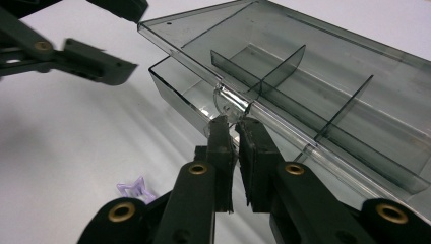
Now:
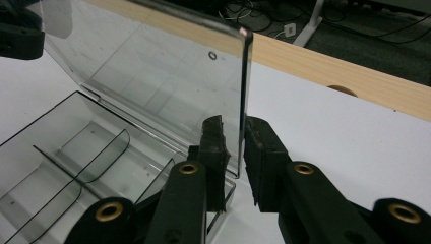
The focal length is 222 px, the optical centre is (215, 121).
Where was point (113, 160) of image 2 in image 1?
[282, 79]
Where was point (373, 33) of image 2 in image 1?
out of view
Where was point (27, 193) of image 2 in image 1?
[199, 98]
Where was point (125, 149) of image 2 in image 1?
[292, 73]
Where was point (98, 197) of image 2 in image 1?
[273, 110]
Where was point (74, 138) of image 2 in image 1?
[235, 58]
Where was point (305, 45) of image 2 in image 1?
hidden
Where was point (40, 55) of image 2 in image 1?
moved
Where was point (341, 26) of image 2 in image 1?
out of view
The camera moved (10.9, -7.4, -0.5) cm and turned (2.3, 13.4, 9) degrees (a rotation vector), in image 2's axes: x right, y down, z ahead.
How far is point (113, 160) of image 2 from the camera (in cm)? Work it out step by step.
Match in image 1: (282, 79)
Lens distortion: small
Without the rotation = (282, 79) rotated by (-2.3, -13.4, -9) degrees = (222, 84)
Disparity in x = 222 - 113 = 109 px
Pixels from centre = 222 - 215 = 7 px
Depth = (focal length * move right - pixels from centre * move ahead) / disparity = (222 * 10.9 - 7 * (-0.5)) / 109 = (2419.8 - (-3.5)) / 109 = 2423.3 / 109 = 22.2 cm
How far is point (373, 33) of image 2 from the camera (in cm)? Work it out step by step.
Match in image 1: out of view, so can't triangulate
Depth by eye ≈ 149.0 cm
